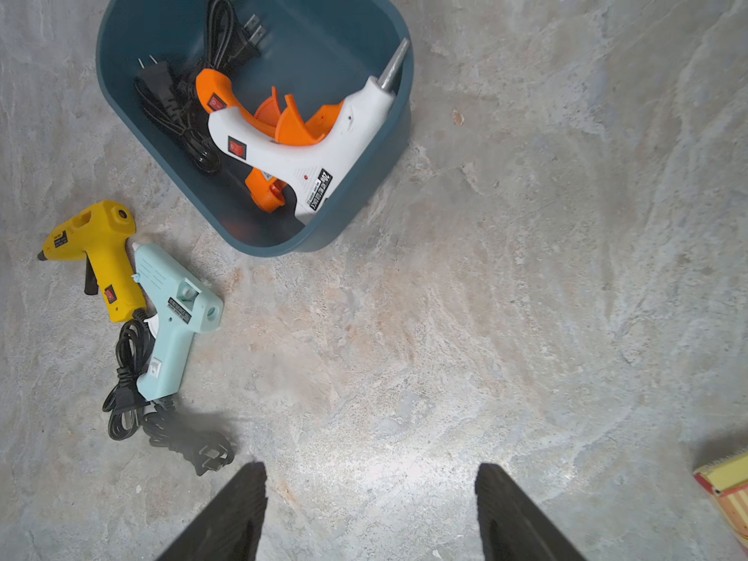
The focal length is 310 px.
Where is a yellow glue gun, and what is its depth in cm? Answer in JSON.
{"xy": [89, 238], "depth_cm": 31.9}
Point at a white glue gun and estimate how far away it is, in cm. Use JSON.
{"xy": [313, 168], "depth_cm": 21.5}
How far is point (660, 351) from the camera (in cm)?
19.7
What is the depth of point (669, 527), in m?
0.196
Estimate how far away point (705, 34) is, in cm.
18.8
